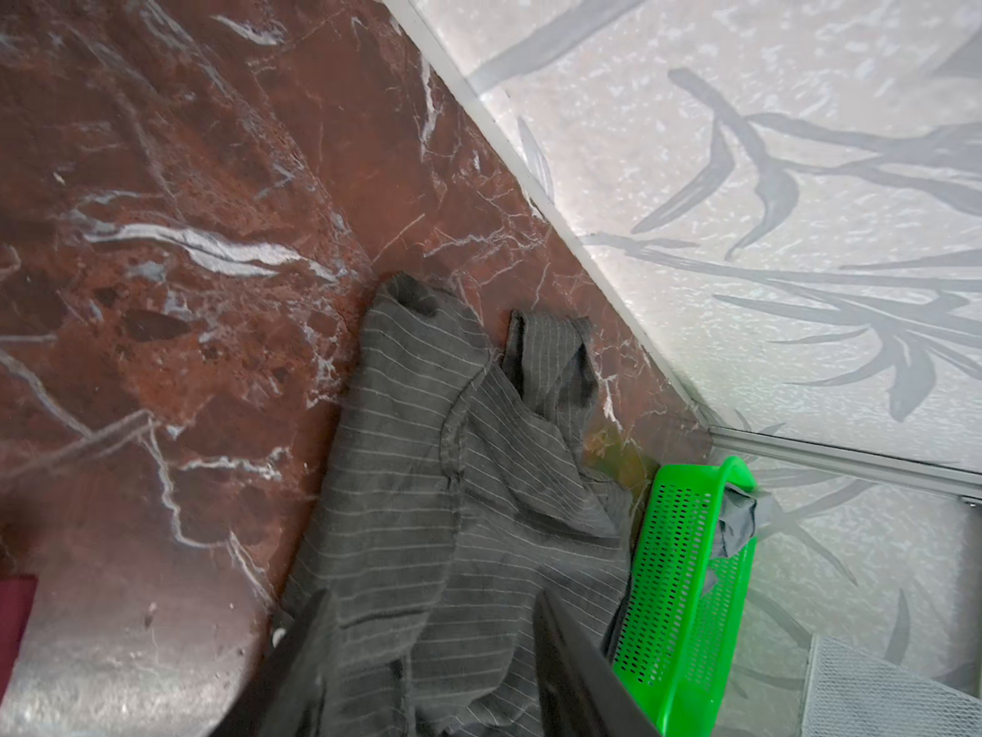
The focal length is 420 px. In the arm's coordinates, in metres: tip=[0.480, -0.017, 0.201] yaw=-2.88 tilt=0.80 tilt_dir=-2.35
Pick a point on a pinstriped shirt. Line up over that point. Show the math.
Pinstriped shirt: pixel (457, 487)
Spot straight below the gripper: (209, 448)
Offset right in the image ≈ 0.175 m
Offset up in the image ≈ -0.057 m
Image right, in the arm's axes = (cos(yaw), sin(yaw)) = (cos(-2.88), sin(-2.88)) = (-0.966, -0.259)
Image up, in the arm's axes = (-sin(yaw), cos(yaw)) = (0.259, -0.966)
Move = offset right × image right + offset up × image up = 0.175 × (-0.966, -0.259) + (-0.057) × (0.259, -0.966) = (-0.184, 0.010) m
New position = tip + move = (0.480, -0.017) + (-0.184, 0.010) = (0.296, -0.007) m
Length of the move = √((-0.184)² + 0.010²) = 0.184 m
Lined up before the move (within 0.02 m)? 0.184 ≥ 0.02, so no
